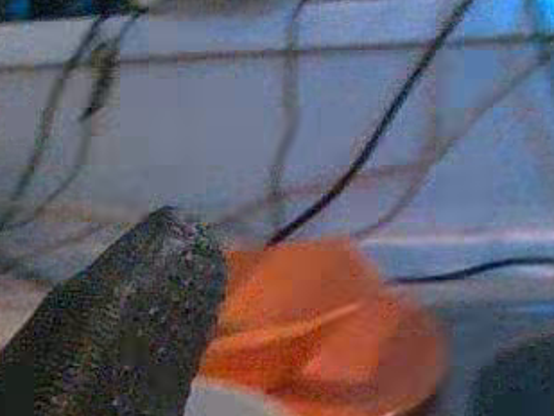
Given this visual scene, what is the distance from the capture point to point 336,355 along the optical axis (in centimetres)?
45.9

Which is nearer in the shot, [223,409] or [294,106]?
[223,409]

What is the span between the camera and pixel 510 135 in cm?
54.8

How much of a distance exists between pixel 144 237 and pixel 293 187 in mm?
509

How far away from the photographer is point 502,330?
491mm

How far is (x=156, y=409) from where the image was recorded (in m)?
0.08

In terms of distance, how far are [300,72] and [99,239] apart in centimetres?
23.3

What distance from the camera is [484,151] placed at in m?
0.56

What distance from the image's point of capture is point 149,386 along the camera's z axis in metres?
0.08

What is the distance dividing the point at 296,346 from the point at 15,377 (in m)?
0.35

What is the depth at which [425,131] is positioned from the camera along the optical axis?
56.2 cm

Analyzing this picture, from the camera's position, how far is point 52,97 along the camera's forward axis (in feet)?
2.12

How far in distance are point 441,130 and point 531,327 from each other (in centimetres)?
16.8

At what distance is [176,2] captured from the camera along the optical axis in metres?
0.56

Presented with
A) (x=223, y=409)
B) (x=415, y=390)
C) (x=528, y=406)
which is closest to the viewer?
(x=223, y=409)

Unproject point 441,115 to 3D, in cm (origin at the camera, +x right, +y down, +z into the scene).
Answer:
(12.9, -7.3, 55.5)

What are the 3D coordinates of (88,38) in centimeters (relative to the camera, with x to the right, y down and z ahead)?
(-15.0, -13.7, 60.8)

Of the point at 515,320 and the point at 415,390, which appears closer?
the point at 415,390

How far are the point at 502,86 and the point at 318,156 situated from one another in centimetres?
15.6

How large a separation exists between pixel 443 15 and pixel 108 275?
49.4 cm

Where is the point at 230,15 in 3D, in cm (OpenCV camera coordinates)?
(-3.5, -15.0, 56.9)

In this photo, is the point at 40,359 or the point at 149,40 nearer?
the point at 40,359

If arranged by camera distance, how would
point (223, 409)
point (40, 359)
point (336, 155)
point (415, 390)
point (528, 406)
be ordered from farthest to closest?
point (336, 155)
point (528, 406)
point (415, 390)
point (223, 409)
point (40, 359)
